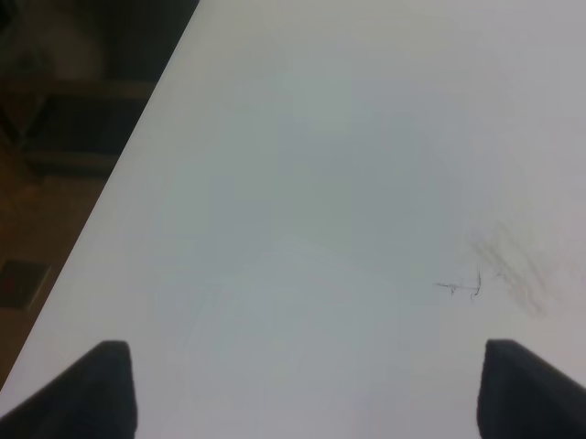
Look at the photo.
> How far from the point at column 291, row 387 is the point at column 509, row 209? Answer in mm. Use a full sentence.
In the real scene, the point at column 509, row 209 and the point at column 291, row 387 are separated by 212 mm, point to point.
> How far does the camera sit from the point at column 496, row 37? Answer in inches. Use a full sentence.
Along the camera's viewing axis, the point at column 496, row 37 is 21 in out.
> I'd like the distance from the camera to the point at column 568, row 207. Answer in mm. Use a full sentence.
From where the picture was taken, the point at column 568, row 207 is about 422 mm away.
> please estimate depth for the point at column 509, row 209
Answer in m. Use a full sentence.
From the viewpoint of this photo, the point at column 509, row 209 is 0.42 m away.
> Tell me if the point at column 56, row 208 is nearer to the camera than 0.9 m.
no
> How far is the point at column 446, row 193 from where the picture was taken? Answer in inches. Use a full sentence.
The camera sees the point at column 446, row 193 at a depth of 17 in.
